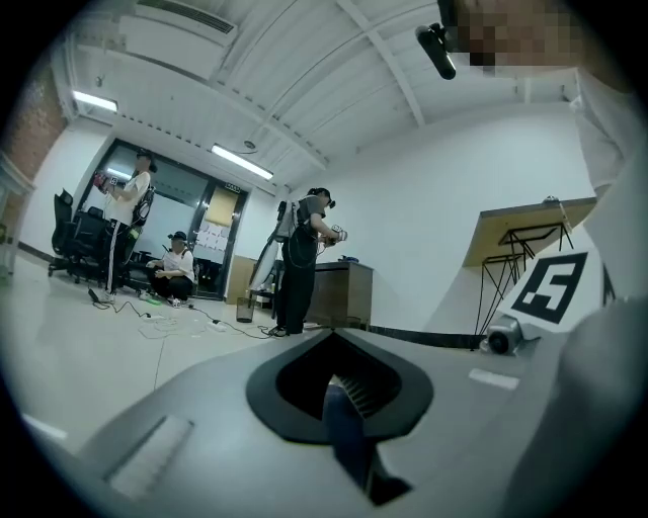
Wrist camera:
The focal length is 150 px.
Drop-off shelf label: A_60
Guess how far the dark desk at 340,293 is from the lens. -> 134 cm
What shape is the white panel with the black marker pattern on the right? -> It is a flat, four-sided panel that looks roughly square, seen at a tilt.
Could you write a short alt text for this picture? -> A wide fisheye view of a white-walled room where people wearing caps or headgear are busy among chairs, cables and furniture.
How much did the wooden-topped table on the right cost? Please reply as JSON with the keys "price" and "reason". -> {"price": null, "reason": "The photo doesn't show what the table cost."}
The spot at 276,145 is how far from the camera? -> 236 cm
Straight-line distance, the dark desk at 340,293 to the spot at 398,314? -> 62 cm
Report the depth value at the spot at 409,270. -> 141 cm
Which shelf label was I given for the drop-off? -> The drop-off shelf label is A_60.
